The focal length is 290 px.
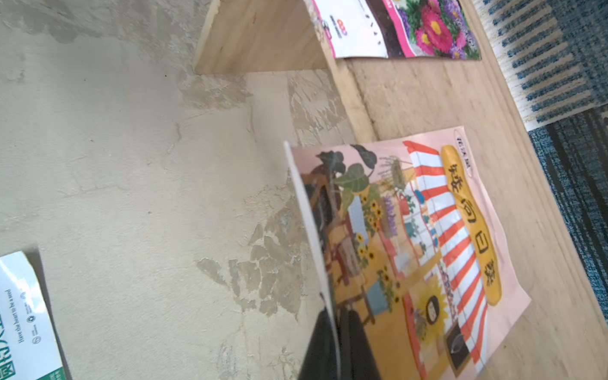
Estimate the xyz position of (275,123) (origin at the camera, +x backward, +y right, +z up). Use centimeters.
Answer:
(-37.0, -3.5, 7.9)

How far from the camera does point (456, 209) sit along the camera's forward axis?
0.154 metres

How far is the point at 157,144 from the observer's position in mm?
300

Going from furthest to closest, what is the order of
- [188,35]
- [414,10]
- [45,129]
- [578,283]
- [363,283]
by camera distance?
[188,35] > [45,129] > [578,283] > [414,10] > [363,283]

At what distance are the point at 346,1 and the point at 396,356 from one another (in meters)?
0.160

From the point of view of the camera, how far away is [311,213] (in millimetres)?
99

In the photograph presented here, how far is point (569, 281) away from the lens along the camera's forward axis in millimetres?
216

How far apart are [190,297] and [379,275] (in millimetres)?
228

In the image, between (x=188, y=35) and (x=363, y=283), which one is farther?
(x=188, y=35)

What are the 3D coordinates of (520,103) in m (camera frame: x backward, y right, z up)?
(-0.355, 0.296, 0.109)

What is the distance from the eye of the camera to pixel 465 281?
0.475ft

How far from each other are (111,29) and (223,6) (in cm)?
13.5

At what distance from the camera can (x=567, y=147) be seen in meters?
0.330

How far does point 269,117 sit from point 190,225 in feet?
0.492

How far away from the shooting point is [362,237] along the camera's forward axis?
11.0 centimetres

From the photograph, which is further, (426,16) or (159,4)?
(159,4)

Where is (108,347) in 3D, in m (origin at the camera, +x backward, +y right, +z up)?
(-0.255, -0.149, -0.112)

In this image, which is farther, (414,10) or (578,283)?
(578,283)

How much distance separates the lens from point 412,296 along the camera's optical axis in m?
0.119

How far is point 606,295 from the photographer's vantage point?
35.1 centimetres

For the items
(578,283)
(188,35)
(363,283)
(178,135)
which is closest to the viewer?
(363,283)

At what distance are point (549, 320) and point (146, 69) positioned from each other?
40.3cm

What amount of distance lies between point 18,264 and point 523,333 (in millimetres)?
344
